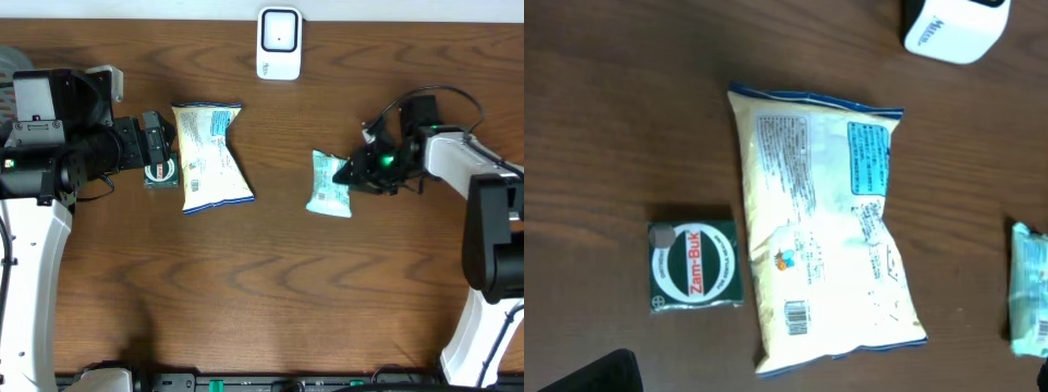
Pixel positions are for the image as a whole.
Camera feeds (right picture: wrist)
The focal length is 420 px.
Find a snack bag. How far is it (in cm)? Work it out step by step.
Location: (827, 252)
Edge pixels: (814, 94), (841, 354)
Size in the image = √((841 − 814)² + (354 − 94)²) = 261 px
Real size ≈ 19.6 cm
Depth = focal length × real size / size in the image = 420 × 19.6 / 261 = 31.5 cm
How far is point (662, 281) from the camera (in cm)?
28.4
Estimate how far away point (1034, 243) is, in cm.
41.3
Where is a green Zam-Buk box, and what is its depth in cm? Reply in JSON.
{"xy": [693, 265], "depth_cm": 29.3}
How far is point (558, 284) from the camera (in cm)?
28.5
